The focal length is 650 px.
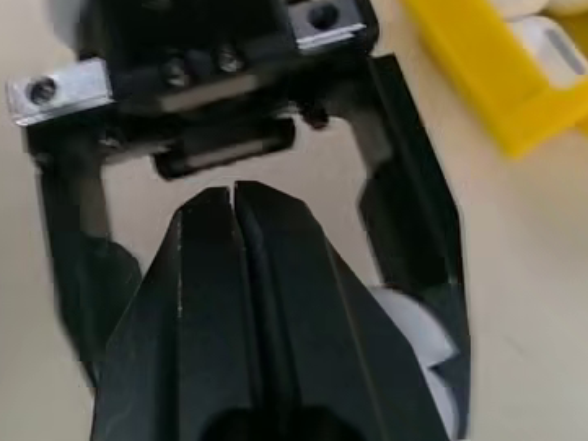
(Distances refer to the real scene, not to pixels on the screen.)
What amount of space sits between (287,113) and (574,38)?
239 millimetres

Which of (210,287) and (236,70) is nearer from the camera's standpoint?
(210,287)

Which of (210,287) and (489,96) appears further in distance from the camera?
(489,96)

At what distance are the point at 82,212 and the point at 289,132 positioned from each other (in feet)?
0.19

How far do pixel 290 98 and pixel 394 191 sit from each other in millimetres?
32

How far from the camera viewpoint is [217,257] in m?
0.07

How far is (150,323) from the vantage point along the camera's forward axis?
6.7 cm

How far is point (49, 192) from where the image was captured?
121mm

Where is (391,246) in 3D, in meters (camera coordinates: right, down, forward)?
(0.018, 0.005, 0.130)

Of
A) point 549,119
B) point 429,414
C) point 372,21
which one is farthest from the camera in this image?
point 549,119

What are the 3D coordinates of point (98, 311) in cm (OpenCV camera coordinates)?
(-3.5, 1.7, 11.3)

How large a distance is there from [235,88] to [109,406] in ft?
0.26

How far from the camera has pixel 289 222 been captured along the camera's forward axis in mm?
80

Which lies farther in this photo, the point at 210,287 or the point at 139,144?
the point at 139,144

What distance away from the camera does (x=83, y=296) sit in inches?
4.44

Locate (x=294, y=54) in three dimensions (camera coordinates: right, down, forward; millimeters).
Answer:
(0, -32, 122)

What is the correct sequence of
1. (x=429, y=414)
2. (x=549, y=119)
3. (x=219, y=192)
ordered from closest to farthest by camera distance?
(x=429, y=414)
(x=219, y=192)
(x=549, y=119)

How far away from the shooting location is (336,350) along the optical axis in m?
0.07

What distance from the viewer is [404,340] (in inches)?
2.70

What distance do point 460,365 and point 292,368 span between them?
6.1 centimetres

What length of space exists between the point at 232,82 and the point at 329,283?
0.06 m

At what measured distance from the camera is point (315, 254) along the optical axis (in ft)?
0.24

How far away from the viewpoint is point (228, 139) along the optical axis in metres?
0.15
